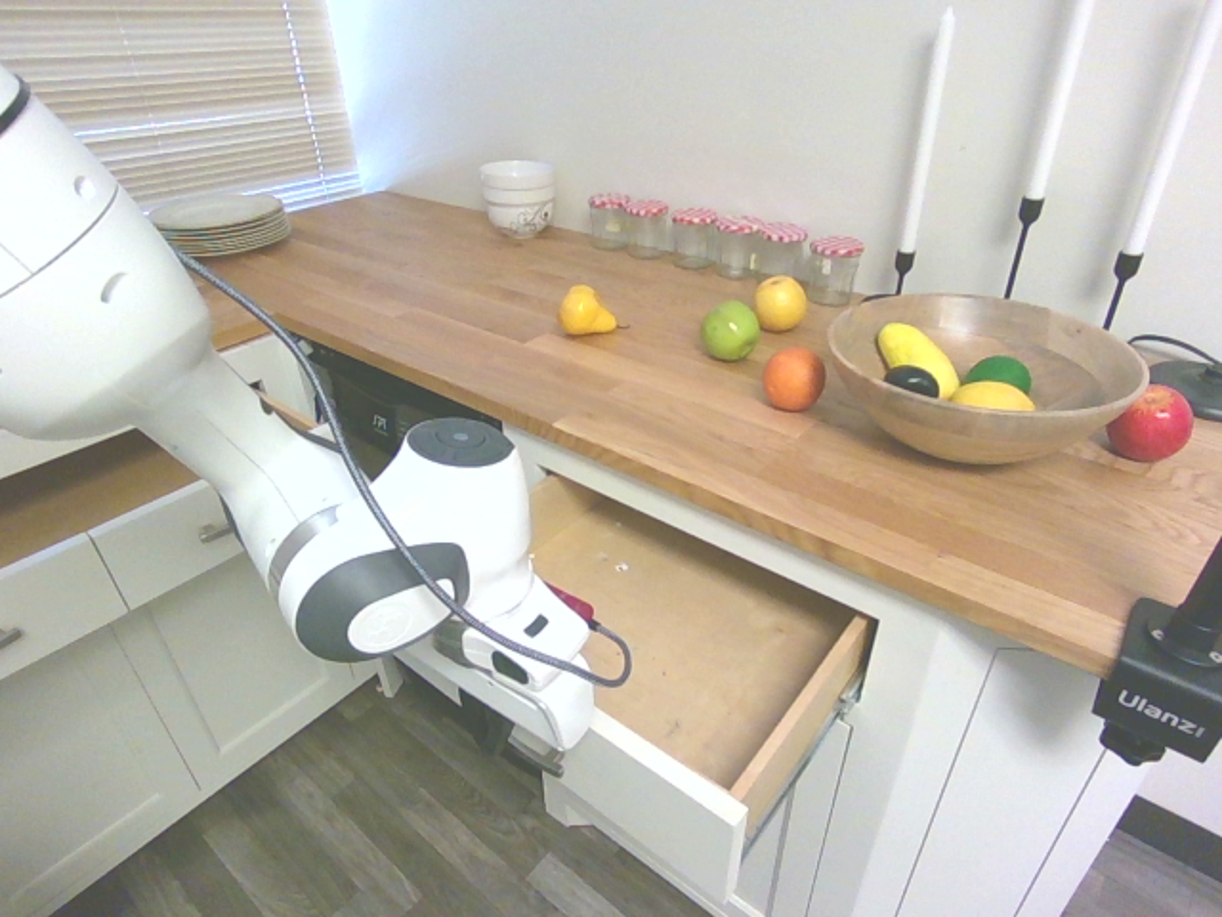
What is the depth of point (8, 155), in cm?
25.1
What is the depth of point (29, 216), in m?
0.257
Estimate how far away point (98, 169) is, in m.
0.289
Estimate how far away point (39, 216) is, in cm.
25.9
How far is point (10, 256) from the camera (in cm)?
25.5
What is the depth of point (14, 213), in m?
0.253
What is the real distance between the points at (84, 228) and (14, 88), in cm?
5.1
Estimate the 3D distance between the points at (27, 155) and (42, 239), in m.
0.029
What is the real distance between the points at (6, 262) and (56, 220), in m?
0.022
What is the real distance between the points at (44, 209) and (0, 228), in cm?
1.6
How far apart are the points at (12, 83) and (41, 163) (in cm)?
3.2
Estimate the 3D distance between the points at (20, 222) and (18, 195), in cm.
0.9
